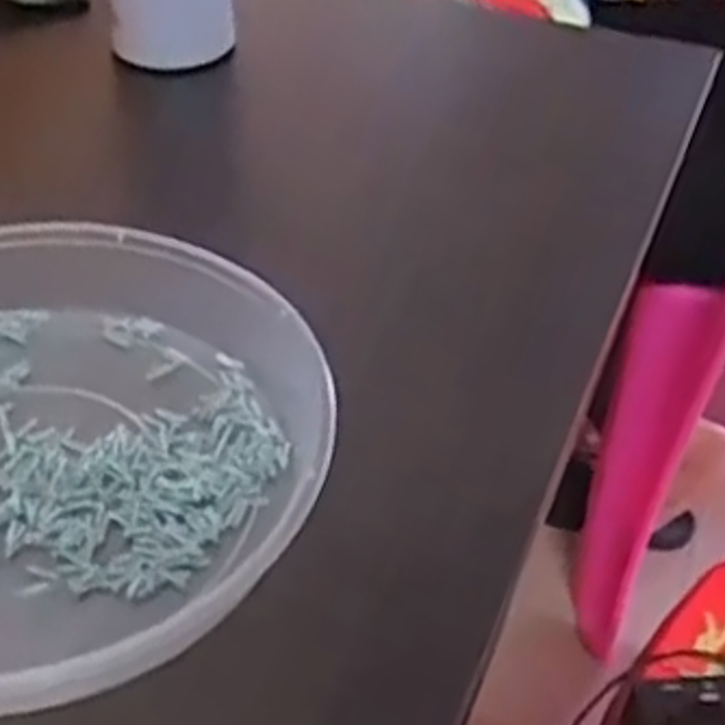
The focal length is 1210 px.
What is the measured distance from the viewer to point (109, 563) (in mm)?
424

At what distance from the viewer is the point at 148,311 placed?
52.3 centimetres

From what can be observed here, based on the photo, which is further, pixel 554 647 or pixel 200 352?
pixel 554 647

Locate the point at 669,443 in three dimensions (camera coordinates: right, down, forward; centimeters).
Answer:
(30.5, 8.2, 121.8)

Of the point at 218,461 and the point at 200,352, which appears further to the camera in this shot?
the point at 200,352

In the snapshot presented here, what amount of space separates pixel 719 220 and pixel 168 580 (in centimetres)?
74.1

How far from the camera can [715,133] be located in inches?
38.48

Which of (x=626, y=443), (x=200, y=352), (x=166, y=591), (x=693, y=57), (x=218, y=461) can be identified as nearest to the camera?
(x=166, y=591)

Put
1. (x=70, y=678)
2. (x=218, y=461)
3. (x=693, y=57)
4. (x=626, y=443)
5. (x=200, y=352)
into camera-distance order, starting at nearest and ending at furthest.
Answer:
(x=70, y=678) → (x=218, y=461) → (x=200, y=352) → (x=693, y=57) → (x=626, y=443)

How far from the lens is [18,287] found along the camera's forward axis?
52.6 cm

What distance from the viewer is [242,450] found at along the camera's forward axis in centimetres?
46.4

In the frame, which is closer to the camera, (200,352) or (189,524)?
(189,524)

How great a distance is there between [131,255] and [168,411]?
0.075 metres

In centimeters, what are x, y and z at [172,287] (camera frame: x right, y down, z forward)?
(-8.1, -3.1, 51.4)

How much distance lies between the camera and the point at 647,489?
1247 millimetres

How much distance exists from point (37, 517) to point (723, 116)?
2.346 ft

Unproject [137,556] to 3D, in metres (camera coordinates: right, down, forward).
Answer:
(-0.080, 0.069, 0.426)

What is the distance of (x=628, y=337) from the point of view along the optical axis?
1175 millimetres

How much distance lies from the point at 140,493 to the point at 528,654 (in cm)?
92.5

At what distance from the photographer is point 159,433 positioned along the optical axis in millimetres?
474

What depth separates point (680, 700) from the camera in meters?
0.701

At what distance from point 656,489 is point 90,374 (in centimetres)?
86.1

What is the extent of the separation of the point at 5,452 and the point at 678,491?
40.15 inches
